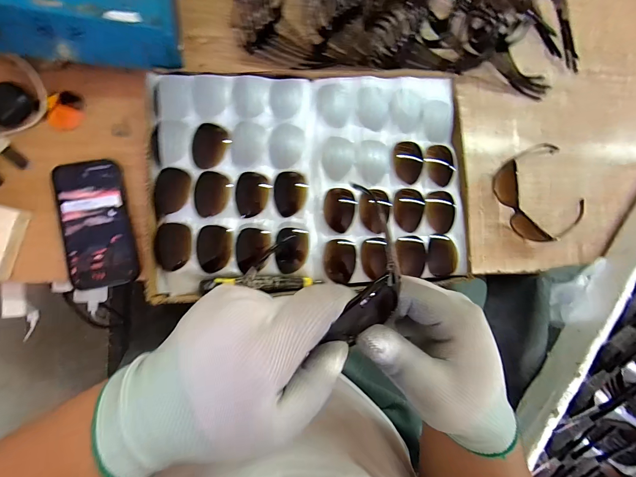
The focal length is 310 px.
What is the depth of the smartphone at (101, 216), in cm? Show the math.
Opposite edges: (84, 161), (107, 287)
Actual size parallel to the image plane ~ 16.9 cm
Size in pixels = sqrt((107 - 84)**2 + (287 - 161)**2) = 128 px
Distance = focal length * actual size / size in pixels = 310 * 16.9 / 128 = 40.9 cm
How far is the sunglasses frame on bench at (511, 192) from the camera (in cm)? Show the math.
Opposite edges: (517, 153), (560, 238)
Actual size parallel to the image plane ~ 15.2 cm
Size in pixels = sqrt((560 - 517)**2 + (238 - 153)**2) = 95 px
Distance = focal length * actual size / size in pixels = 310 * 15.2 / 95 = 49.6 cm
